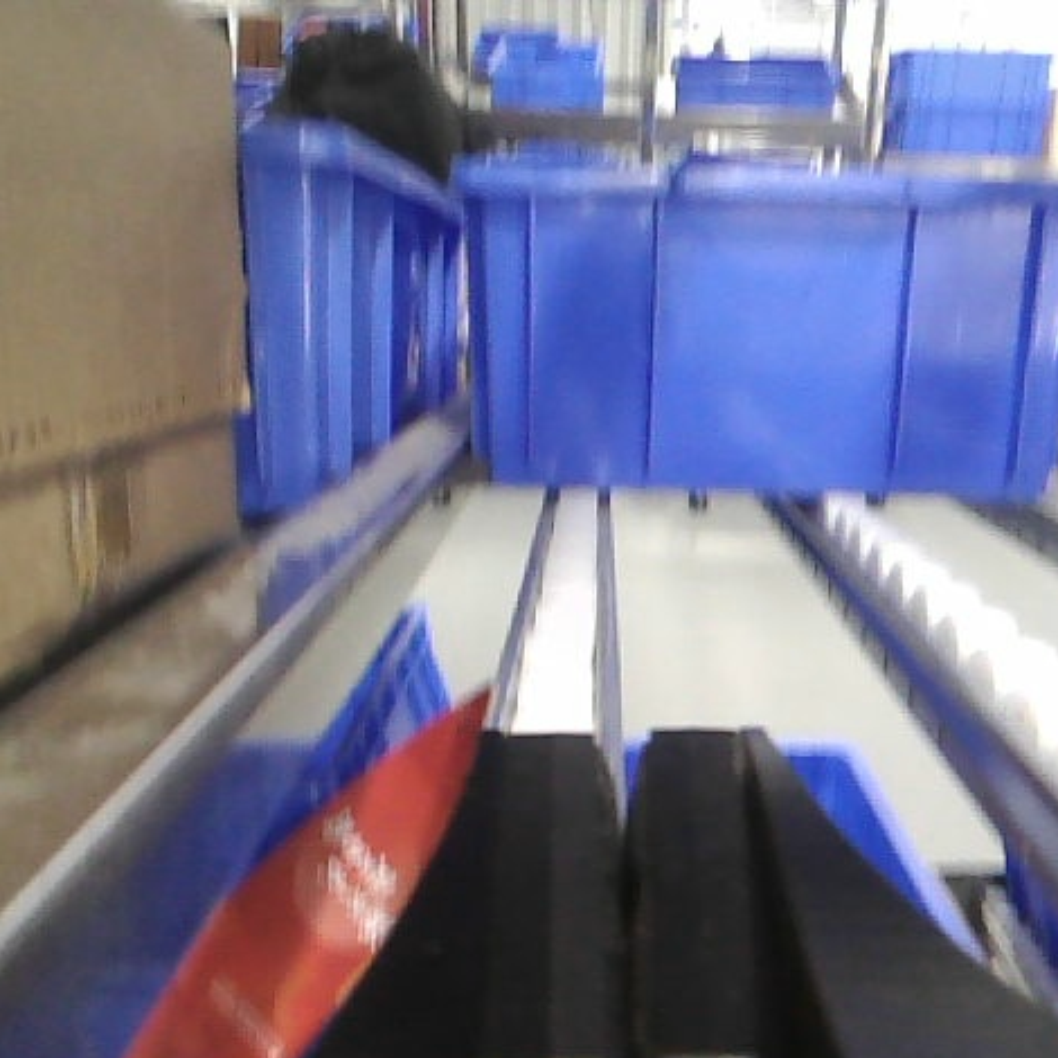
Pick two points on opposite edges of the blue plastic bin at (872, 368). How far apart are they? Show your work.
True size ≈ 16.8 cm
Edges: (866, 490), (884, 175)
Size in the image = √((884 - 866)² + (490 - 175)²) = 316 px
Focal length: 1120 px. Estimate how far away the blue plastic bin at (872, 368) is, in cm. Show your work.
Depth = focal length × true size / size in the image = 1120 × 16.8 / 316 = 59.5 cm
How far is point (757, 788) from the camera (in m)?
0.101
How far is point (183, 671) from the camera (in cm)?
29.5
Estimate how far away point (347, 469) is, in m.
0.566
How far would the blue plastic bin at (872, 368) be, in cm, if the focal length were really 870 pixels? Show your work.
Depth = focal length × true size / size in the image = 870 × 16.8 / 316 = 46.3 cm
